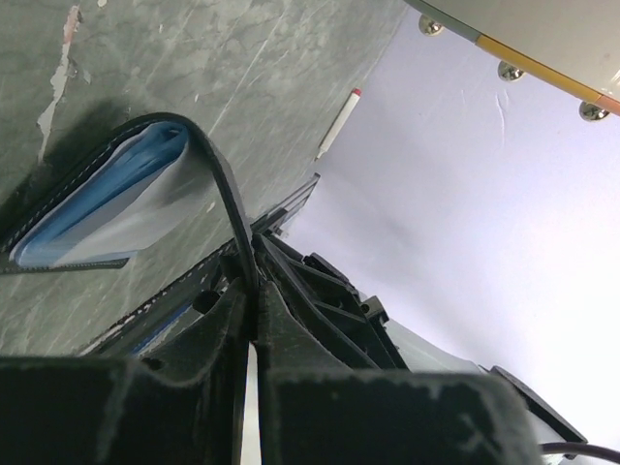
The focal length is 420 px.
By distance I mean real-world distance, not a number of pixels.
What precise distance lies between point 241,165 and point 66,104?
0.201m

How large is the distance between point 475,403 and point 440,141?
2.392 feet

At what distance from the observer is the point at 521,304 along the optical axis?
0.764m

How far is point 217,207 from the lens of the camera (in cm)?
32.4

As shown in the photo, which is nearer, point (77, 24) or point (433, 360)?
point (77, 24)

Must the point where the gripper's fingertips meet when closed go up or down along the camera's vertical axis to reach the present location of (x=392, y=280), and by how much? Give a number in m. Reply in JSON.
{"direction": "down", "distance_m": 0.073}

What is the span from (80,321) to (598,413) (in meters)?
0.901

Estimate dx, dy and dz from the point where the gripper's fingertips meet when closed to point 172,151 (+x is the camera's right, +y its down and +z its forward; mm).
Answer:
(-32, -49, 5)

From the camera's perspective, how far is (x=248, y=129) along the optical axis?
0.285 metres

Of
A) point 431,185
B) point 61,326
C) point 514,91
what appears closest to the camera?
point 61,326

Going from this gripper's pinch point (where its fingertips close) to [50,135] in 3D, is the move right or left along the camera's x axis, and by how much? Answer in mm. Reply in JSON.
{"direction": "left", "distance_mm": 61}

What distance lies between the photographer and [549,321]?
759 millimetres

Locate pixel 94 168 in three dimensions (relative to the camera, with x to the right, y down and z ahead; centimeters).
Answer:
(-7.3, -2.2, 13.5)

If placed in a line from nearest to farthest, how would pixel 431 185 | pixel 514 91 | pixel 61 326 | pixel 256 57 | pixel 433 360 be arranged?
pixel 61 326
pixel 256 57
pixel 433 360
pixel 514 91
pixel 431 185

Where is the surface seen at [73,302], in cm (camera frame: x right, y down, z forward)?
(-11.8, 3.5, 19.8)

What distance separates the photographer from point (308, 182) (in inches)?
28.05

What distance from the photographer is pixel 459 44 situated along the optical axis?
664 mm

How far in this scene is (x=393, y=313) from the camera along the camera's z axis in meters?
0.836

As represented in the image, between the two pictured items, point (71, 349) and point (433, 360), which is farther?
point (433, 360)

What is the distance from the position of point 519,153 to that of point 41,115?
710 mm

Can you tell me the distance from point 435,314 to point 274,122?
23.64 inches

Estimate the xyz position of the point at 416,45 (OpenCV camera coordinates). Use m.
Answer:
(0.167, -0.297, 0.679)

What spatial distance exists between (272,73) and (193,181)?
12.2 cm

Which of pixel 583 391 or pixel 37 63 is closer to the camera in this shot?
pixel 37 63

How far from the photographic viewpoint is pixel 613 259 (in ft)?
2.297

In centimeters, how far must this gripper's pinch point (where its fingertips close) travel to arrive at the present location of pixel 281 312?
4.2

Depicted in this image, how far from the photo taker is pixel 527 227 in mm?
720
